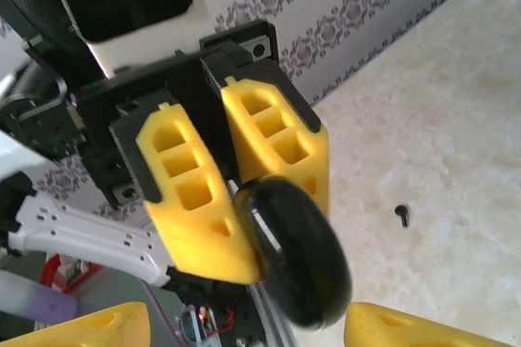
**Question:** Quick one: lateral offset from the jaws to the case @ (297,252)?
**Answer:** Around 13 mm to the right.

**Question:** Teleop check: in the wrist view, should I jog up or down to line up with the case @ (297,252), and how far?
**Answer:** It's 14 mm up.

**Question:** How far in the gripper's pointing direction does the case @ (297,252) lie beyond the fingertips?
**Answer:** Roughly 9 mm.

